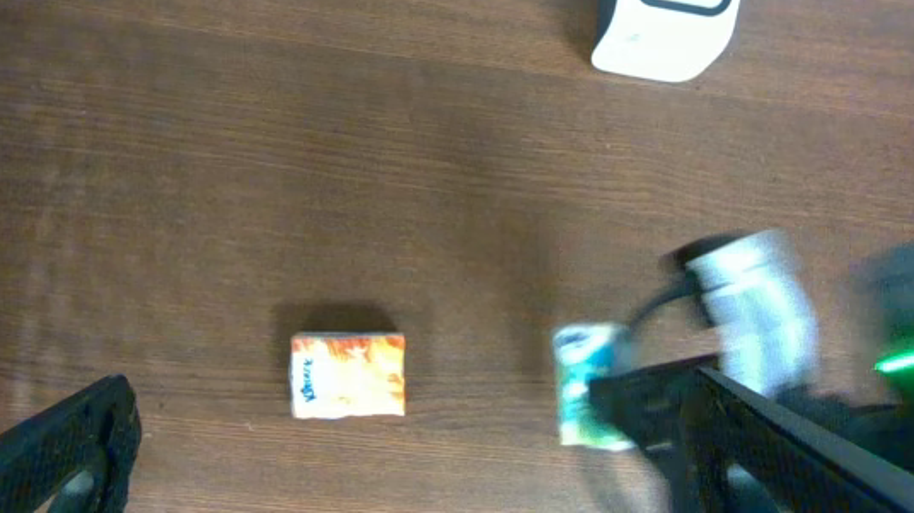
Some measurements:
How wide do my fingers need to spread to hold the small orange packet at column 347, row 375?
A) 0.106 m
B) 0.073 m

B

